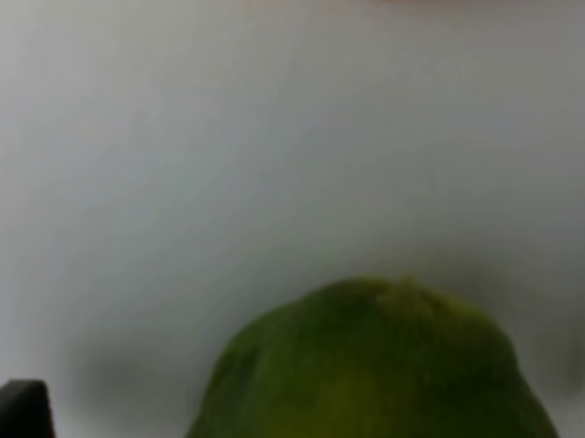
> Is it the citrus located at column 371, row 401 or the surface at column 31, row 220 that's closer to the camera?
the citrus located at column 371, row 401
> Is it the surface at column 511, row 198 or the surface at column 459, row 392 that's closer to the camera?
the surface at column 459, row 392
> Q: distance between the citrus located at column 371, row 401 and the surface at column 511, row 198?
approximately 2.2 inches
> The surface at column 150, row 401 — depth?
approximately 5.3 inches
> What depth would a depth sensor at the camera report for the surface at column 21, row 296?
approximately 5.1 inches
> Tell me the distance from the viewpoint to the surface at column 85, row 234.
approximately 5.0 inches
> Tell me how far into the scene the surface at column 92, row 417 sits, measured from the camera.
approximately 5.4 inches
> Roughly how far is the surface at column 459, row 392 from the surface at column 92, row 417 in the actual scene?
approximately 3.0 inches
